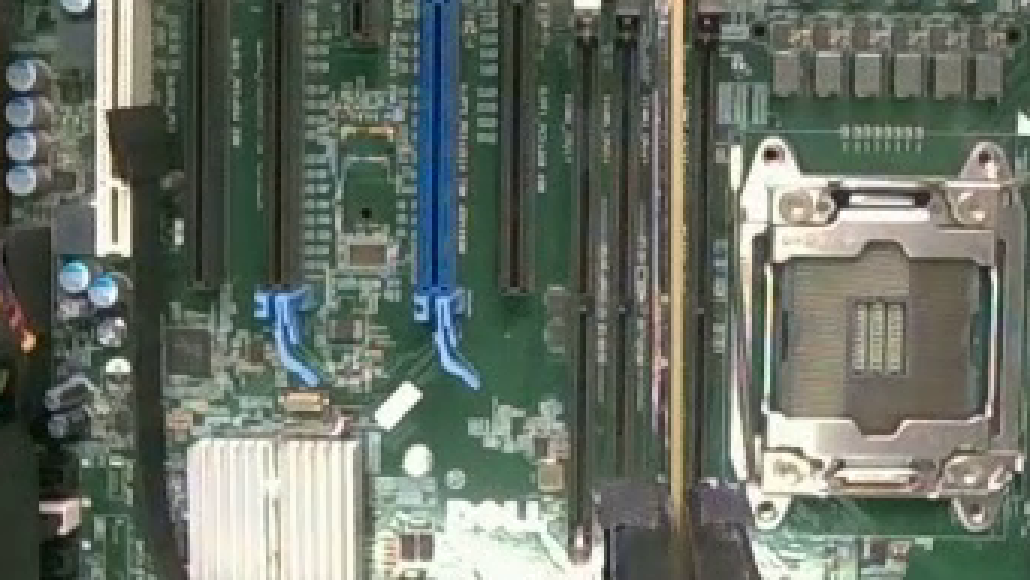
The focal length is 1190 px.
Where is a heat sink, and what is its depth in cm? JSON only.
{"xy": [270, 518], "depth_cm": 31.1}
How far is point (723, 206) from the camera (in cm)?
31.4
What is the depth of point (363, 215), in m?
0.316
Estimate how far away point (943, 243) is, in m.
0.310
